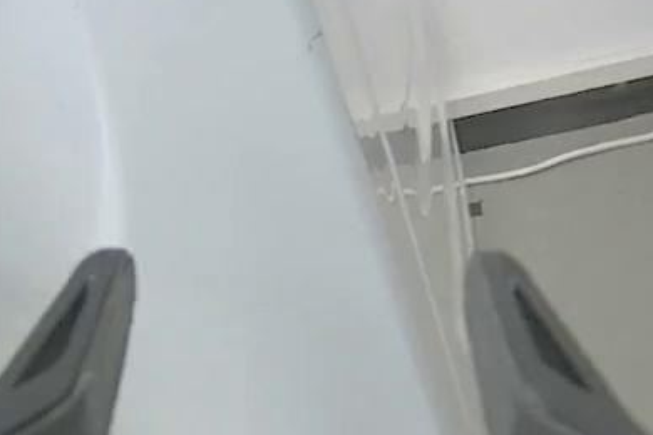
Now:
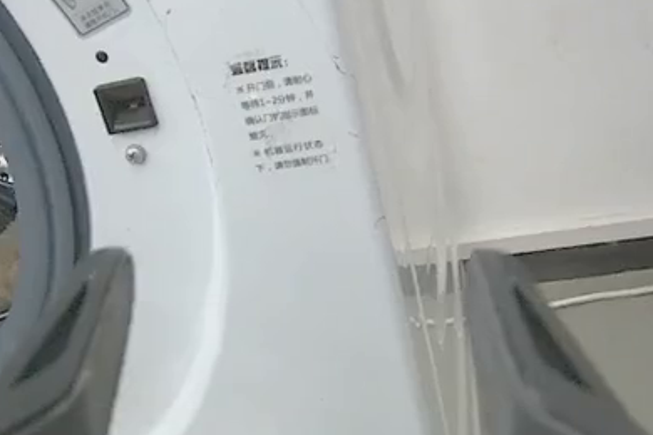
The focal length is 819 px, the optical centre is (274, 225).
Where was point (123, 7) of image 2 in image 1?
out of view
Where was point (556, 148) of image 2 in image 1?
out of view
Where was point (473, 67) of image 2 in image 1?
out of view
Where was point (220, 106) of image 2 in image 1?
out of view
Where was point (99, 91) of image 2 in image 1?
out of view
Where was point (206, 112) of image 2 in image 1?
out of view
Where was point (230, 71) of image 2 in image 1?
out of view
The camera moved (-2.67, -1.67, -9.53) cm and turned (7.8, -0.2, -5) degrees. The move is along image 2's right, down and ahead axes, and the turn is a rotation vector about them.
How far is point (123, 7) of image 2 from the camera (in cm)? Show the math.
Match in image 1: out of view, so can't triangulate
Depth by eye: about 31.7 cm
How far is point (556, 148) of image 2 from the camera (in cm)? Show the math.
Match in image 1: out of view, so can't triangulate
Depth by eye: about 85.5 cm
